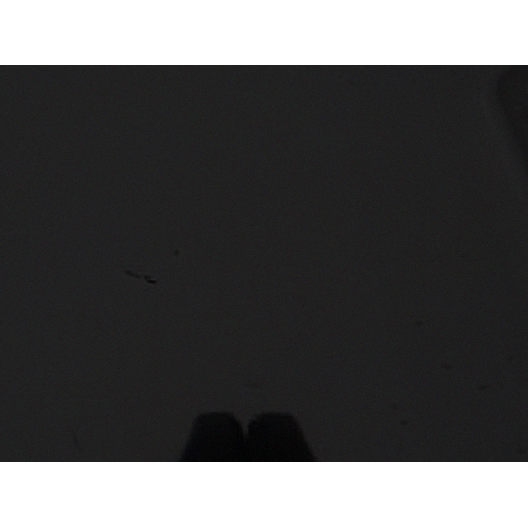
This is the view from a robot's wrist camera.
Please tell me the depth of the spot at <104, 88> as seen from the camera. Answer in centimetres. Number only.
40.4

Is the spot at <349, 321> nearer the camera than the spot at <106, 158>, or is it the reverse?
spot at <349, 321>

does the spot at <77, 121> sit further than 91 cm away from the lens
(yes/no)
no

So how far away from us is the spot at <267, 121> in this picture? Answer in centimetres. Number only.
37.5

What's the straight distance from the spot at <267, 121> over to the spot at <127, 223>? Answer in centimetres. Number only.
7.8

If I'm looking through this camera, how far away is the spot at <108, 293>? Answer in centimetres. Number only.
31.3

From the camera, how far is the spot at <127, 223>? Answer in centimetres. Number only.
33.8

